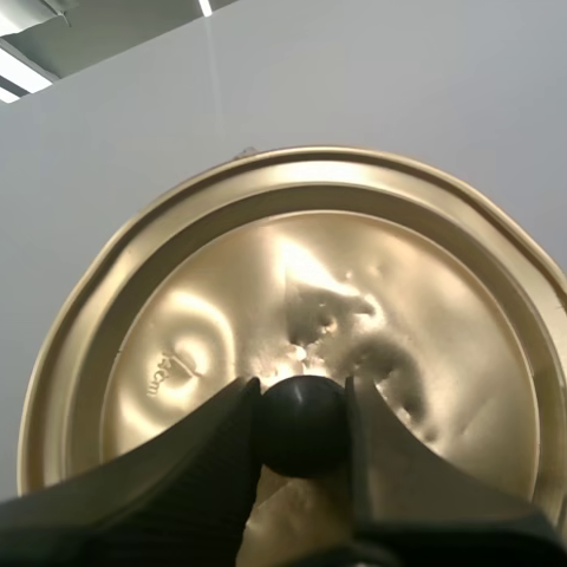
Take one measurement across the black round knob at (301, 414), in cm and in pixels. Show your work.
Physical size: about 2.5 cm
Edges: (301, 376), (301, 476)
Apparent size = 476 - 376 = 100 px
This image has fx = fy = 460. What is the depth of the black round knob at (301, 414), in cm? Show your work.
Depth = focal length * physical size / apparent size = 460 * 2.5 / 100 = 11.5 cm
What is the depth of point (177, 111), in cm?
41.2
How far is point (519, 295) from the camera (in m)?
0.135
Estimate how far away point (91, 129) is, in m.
0.414
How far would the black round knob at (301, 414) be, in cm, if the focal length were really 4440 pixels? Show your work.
Depth = focal length * physical size / apparent size = 4440 * 2.5 / 100 = 111.0 cm
